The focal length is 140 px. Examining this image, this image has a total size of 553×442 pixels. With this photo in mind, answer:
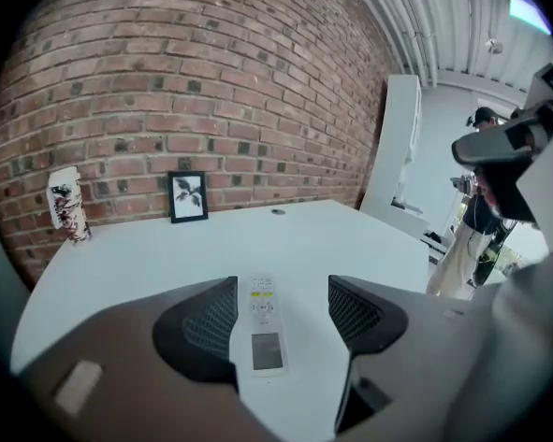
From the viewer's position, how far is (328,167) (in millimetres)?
766

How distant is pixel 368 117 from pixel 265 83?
895 millimetres

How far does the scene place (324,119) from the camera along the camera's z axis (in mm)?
581

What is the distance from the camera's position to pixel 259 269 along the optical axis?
0.933 feet

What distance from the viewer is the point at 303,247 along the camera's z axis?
0.377 m

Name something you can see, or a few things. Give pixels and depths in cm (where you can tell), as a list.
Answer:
- remote control [262,330]: 17.6 cm
- patterned cup [65,205]

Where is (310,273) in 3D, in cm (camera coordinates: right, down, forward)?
(7.2, 11.4, 29.3)

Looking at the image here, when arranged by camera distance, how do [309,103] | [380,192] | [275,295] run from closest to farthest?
[275,295], [309,103], [380,192]

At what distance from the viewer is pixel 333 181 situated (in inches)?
33.80

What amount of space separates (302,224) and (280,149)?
317 millimetres

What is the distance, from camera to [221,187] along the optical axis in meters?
0.470

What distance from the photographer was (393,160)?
860 mm

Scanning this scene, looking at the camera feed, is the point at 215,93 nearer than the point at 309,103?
Yes

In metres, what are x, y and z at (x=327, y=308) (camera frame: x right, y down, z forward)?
(0.087, 0.154, 0.217)

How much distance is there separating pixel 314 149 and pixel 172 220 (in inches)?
26.26

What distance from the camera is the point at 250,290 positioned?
0.775 ft

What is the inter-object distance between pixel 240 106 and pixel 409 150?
1.370 m
